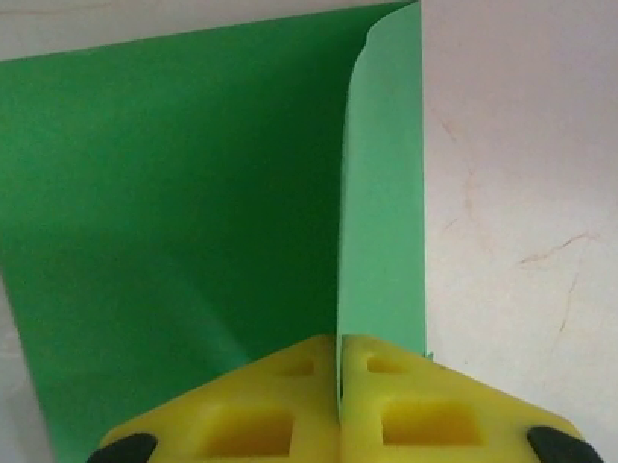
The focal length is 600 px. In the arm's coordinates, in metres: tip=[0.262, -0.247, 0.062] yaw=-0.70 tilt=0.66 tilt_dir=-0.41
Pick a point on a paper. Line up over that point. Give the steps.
Paper: at (164, 190)
Going straight down, the gripper lands at: (219, 266)
Error right in the picture ≈ -0.010 m
Error up in the picture ≈ 0.019 m
Picture right, in the arm's axes = (cos(yaw), sin(yaw)) = (cos(-0.70), sin(-0.70)) = (0.765, -0.644)
Picture up, in the arm's axes = (-sin(yaw), cos(yaw)) = (0.644, 0.765)
Move = error right × picture right + error up × picture up = -0.010 × (0.765, -0.644) + 0.019 × (0.644, 0.765) = (0.005, 0.021) m
Goal = tip + move = (0.262, -0.247) + (0.005, 0.021) = (0.267, -0.226) m
Length of the move = √(0.005² + 0.021²) = 0.022 m
Lined up before the move (within 0.02 m)? 0.022 ≥ 0.02, so no
